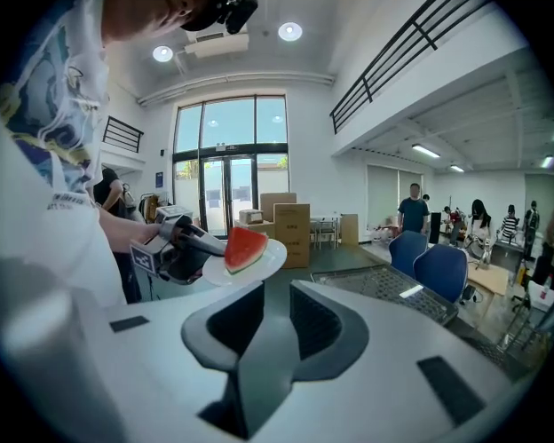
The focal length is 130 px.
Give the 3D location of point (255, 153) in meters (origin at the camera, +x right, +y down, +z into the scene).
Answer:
(-0.625, -1.959, 3.557)

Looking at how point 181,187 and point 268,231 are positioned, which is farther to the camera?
point 181,187

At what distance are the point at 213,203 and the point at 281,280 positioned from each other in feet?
9.89

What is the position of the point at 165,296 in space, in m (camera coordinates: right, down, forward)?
(-1.504, 1.022, 1.376)

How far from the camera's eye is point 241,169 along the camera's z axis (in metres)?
3.65

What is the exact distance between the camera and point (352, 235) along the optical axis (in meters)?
3.60

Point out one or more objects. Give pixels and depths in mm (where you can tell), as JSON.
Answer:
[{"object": "watermelon", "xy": [246, 248], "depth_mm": 224}, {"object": "table", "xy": [384, 286], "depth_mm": 609}, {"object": "man", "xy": [415, 211]}]

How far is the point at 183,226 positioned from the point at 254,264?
0.17 m

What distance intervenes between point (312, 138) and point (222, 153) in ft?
8.64

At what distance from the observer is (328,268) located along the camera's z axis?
85.11 inches

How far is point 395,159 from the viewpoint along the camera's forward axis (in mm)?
3447

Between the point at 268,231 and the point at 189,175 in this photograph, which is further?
the point at 189,175

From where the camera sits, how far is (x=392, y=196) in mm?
3710

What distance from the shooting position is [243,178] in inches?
145.49

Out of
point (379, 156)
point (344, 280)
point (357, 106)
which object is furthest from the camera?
point (379, 156)

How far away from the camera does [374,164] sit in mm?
3468

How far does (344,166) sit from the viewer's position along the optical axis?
3462 millimetres

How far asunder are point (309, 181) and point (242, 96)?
351.8 cm
